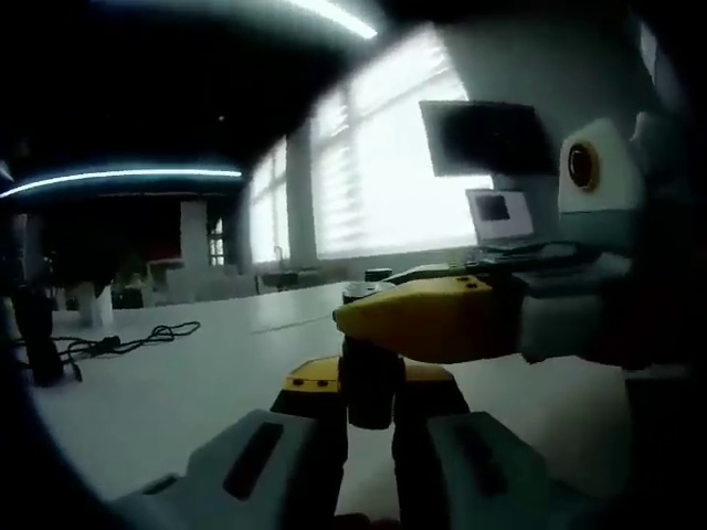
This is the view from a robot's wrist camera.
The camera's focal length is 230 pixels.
Looking through the camera, the point at (429, 231) is about 1.4 m away.
Along the camera's viewing axis, the point at (196, 187) is 3.5 m out.
Out of the point at (398, 265) and the point at (225, 331), the one further from the camera is the point at (398, 265).
